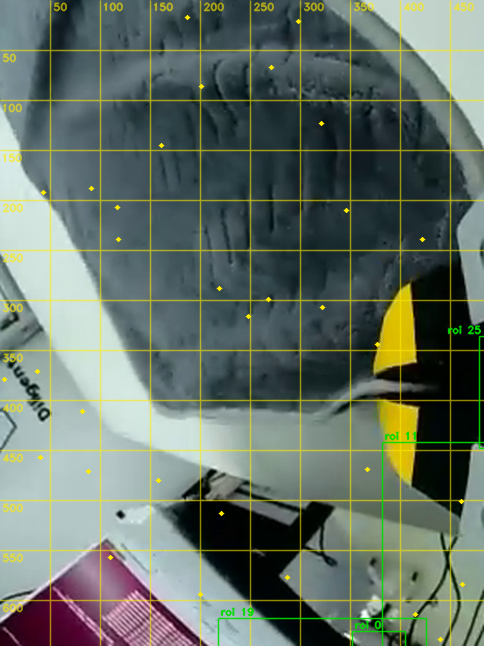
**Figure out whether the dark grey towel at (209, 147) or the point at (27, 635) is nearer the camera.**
The dark grey towel at (209, 147)

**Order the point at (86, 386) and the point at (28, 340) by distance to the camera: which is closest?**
The point at (86, 386)

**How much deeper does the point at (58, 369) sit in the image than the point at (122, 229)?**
Approximately 2090mm

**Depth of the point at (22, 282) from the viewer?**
Approximately 812mm

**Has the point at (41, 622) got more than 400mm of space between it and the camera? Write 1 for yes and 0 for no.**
0

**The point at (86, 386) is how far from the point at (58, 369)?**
Approximately 1769mm

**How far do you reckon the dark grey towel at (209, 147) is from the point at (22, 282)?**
Approximately 882mm

